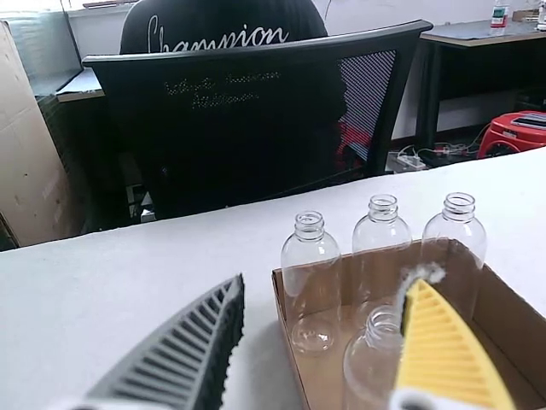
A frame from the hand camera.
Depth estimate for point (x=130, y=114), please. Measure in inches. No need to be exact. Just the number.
25

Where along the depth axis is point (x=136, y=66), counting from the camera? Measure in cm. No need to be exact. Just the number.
58

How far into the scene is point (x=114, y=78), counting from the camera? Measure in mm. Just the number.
589

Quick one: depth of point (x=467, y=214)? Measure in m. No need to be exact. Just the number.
0.37

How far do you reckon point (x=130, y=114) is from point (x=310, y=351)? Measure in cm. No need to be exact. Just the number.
47

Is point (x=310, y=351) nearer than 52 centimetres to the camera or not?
Yes.

